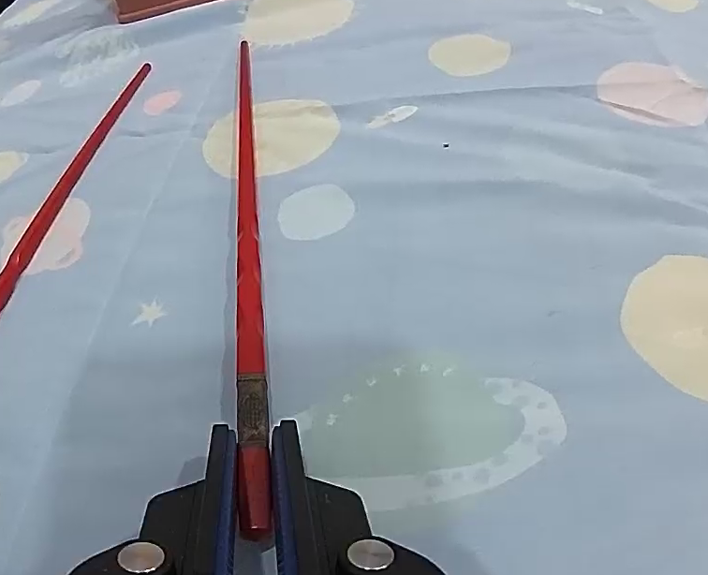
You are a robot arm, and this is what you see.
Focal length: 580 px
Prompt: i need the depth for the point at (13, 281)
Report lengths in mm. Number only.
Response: 184

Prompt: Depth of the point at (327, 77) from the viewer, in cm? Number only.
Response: 23.6

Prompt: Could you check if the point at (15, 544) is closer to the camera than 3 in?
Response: no

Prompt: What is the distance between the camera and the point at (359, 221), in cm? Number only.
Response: 17.7

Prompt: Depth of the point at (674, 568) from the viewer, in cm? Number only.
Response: 9.9

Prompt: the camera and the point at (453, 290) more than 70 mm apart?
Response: yes

